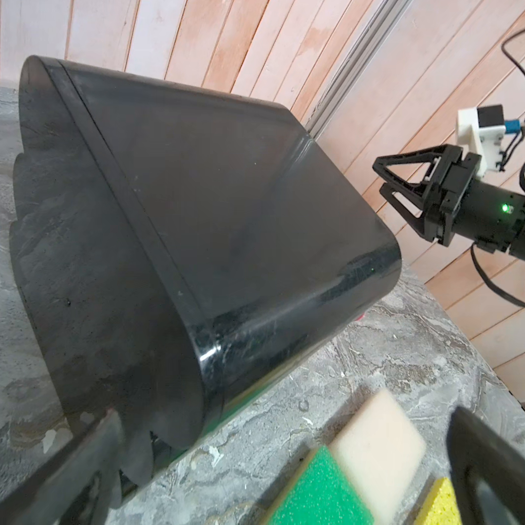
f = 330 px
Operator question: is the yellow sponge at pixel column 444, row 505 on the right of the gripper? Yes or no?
yes
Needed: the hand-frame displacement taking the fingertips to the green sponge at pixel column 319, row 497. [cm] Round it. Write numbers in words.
right by three centimetres / down by twenty-one centimetres / forward by nine centimetres
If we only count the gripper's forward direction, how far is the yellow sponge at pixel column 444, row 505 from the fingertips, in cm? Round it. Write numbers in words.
twelve centimetres
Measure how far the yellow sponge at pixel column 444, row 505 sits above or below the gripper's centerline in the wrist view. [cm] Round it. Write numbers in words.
down by twenty-nine centimetres
